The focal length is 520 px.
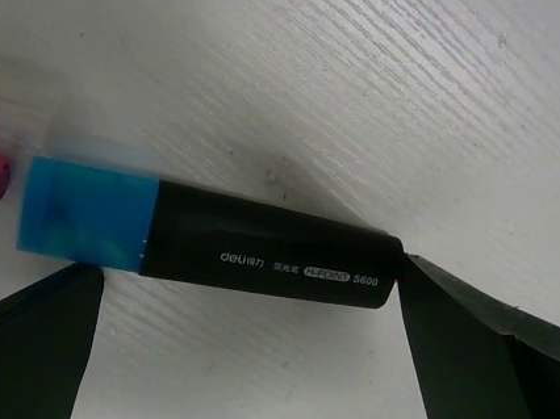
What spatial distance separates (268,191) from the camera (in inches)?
5.91

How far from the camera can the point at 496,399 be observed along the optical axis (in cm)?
8.8

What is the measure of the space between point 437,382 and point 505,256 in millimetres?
69

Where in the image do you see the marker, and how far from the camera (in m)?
(238, 251), 0.139 m

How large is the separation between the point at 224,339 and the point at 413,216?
0.234ft

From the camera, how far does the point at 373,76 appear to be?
5.60 inches

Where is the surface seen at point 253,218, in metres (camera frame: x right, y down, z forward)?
(-0.007, 0.002, 0.141)

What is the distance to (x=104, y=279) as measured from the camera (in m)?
0.153

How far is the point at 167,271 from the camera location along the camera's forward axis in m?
0.138

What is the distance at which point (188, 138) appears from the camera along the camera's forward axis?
0.462 feet

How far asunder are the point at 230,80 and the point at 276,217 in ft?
0.128

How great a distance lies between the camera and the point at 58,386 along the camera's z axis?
0.385 feet

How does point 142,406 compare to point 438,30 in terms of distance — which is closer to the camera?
point 438,30

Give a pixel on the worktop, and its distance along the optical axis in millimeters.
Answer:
[501,41], 144 millimeters

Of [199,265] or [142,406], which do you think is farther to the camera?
[142,406]

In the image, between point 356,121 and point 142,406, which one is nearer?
point 356,121

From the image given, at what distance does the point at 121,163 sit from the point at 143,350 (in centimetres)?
6.2

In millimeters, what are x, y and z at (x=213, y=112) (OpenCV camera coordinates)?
(-18, -26, 139)

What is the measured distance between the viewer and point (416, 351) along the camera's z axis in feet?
0.448
